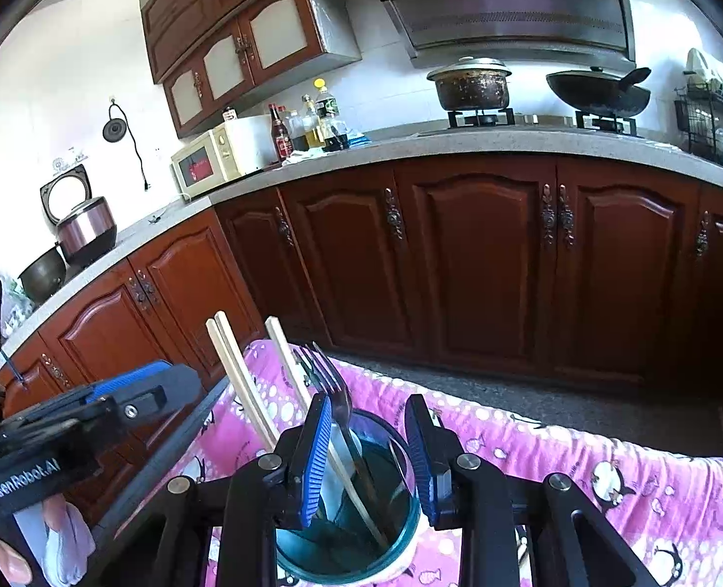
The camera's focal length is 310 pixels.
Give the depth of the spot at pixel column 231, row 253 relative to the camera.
about 1.232 m

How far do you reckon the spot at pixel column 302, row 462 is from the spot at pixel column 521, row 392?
about 1.021 m

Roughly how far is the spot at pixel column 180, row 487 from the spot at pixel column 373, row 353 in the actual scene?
about 1.125 m

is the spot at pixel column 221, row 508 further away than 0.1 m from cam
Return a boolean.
false

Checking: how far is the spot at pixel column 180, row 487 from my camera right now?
about 0.059 m

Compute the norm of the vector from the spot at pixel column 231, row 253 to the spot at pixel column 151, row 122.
about 1.012 m

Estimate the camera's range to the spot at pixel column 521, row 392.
about 0.888 m

